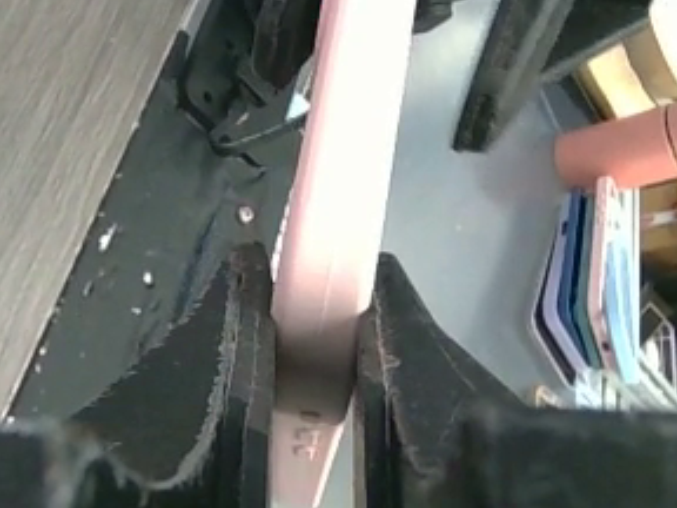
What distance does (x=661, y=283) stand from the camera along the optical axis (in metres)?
3.429

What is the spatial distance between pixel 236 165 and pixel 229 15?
8.5 centimetres

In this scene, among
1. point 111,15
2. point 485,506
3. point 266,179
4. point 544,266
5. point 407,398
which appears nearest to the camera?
point 485,506

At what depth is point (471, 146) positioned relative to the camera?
0.465 ft

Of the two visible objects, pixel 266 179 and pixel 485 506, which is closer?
pixel 485 506

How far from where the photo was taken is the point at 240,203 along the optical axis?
49.0 centimetres

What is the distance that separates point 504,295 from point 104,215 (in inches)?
14.64

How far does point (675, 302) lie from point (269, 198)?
328.1 cm

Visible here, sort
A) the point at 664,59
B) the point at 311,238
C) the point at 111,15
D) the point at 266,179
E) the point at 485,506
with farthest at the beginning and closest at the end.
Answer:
1. the point at 664,59
2. the point at 266,179
3. the point at 111,15
4. the point at 311,238
5. the point at 485,506

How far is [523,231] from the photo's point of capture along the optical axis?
2.477 feet

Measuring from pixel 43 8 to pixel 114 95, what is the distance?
2.05 inches

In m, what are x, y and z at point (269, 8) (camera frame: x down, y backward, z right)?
(-0.039, -0.142, -0.011)

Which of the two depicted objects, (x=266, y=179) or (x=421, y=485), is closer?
(x=421, y=485)

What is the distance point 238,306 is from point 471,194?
1.967ft

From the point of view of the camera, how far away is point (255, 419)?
3.22 inches

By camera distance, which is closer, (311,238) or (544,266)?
(311,238)

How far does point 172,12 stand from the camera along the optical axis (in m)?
0.478

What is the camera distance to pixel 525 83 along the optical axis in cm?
14.4

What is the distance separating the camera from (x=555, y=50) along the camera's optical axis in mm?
171

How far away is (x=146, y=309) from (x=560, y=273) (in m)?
0.397

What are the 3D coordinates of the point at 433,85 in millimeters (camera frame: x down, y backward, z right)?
(-127, -686, 72)

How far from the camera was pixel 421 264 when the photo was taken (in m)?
0.622

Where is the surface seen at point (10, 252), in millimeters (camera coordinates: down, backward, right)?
(-1, -376, -134)
